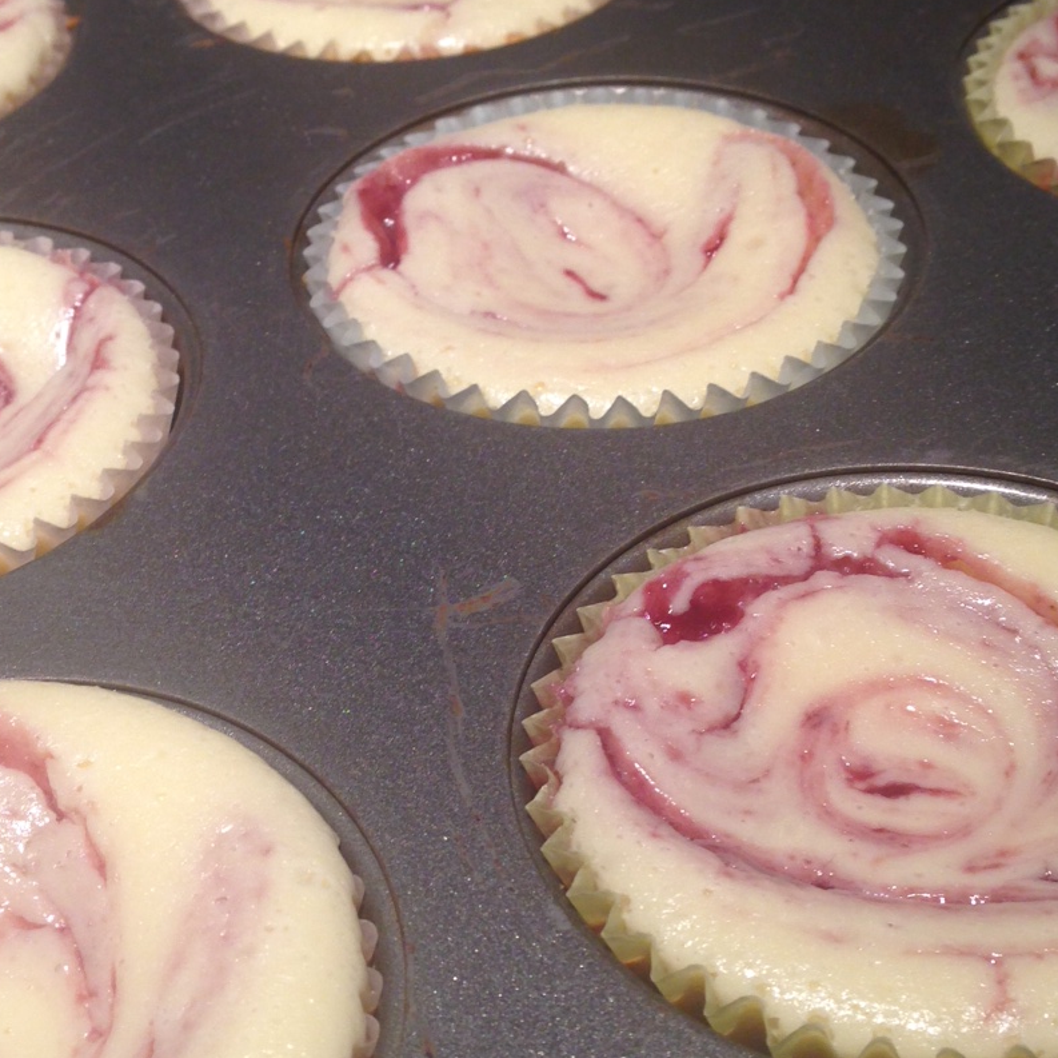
[INFO] the cheesecake cupcake at 603,258 to the white fluted paper liner at 617,406 straight line (mm): 35
[INFO] the white fluted paper liner at 617,406 end-to-end length (mm): 67
[INFO] the cheesecake cupcake at 603,258 tip-to-tip length (mm): 70
